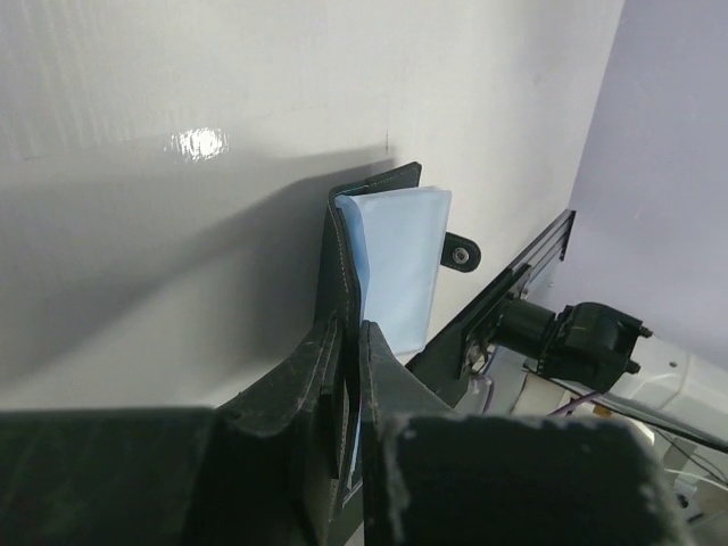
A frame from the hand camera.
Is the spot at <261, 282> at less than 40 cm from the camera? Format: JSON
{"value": true}
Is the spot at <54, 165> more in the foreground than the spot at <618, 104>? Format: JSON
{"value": true}
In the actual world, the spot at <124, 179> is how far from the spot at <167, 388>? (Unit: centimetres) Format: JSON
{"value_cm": 8.5}
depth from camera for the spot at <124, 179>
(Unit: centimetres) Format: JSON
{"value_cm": 13.5}
